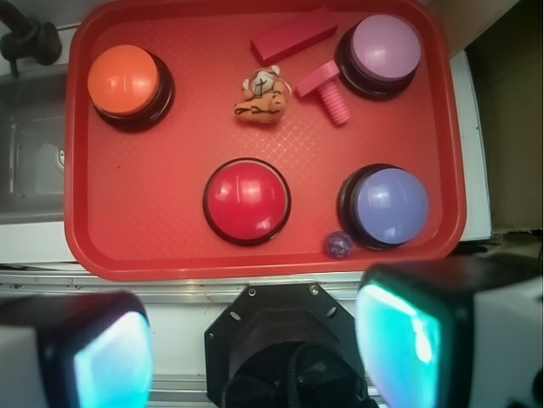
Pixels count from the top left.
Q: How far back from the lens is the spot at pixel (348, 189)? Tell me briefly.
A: The spot at pixel (348, 189) has a depth from the camera of 276 millimetres.
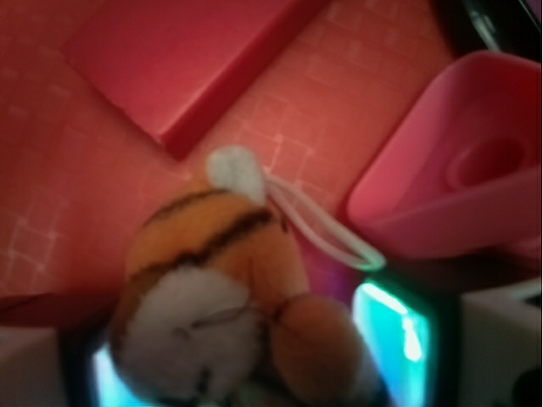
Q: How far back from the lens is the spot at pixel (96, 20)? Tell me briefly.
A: The spot at pixel (96, 20) has a depth from the camera of 50 millimetres.
